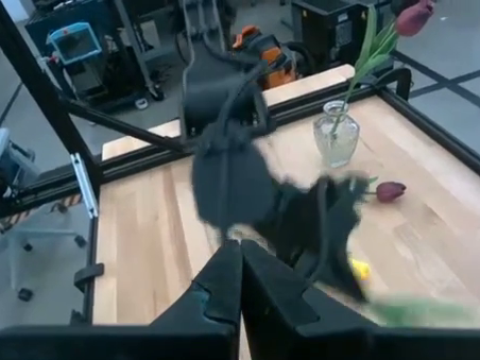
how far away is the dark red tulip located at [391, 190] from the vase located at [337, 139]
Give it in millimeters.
136
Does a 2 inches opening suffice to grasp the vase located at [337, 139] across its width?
No.
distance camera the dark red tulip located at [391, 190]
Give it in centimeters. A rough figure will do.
59
